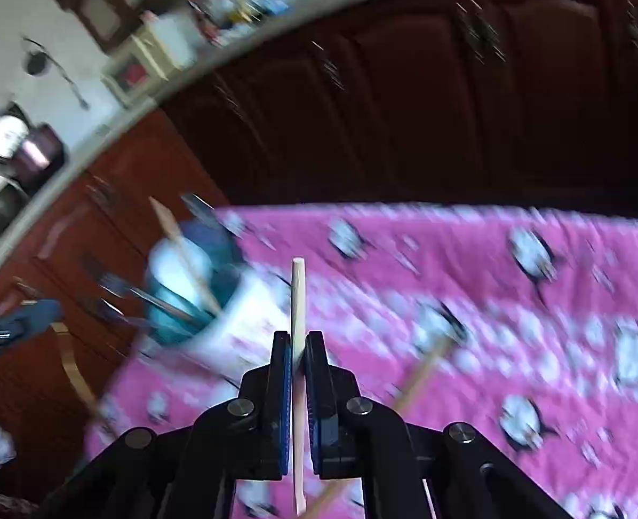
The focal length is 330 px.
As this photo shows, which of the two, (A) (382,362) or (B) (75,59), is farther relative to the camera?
(B) (75,59)

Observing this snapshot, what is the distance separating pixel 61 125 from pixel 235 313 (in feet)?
5.60

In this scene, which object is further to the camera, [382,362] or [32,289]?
[32,289]

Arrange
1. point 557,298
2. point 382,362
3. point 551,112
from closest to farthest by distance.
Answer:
1. point 557,298
2. point 382,362
3. point 551,112

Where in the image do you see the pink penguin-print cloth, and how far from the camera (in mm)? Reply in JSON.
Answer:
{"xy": [526, 333], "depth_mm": 233}

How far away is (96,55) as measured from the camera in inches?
49.74

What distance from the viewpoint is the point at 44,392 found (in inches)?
32.46

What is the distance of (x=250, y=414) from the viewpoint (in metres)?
0.08

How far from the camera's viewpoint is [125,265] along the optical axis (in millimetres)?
1101

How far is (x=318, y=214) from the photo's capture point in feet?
1.28

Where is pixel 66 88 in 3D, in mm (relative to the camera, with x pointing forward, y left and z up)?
(1172, 1299, 912)

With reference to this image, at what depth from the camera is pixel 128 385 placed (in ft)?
1.32

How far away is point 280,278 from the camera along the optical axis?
0.41 meters

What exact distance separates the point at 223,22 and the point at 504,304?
1.39 meters

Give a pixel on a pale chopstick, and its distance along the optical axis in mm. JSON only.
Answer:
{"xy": [298, 360], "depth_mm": 114}

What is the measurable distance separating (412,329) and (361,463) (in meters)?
0.24

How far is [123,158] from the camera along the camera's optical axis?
3.471 ft

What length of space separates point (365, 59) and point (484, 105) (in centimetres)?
33.1

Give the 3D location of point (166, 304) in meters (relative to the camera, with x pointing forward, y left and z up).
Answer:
(0.306, 0.154, -0.046)
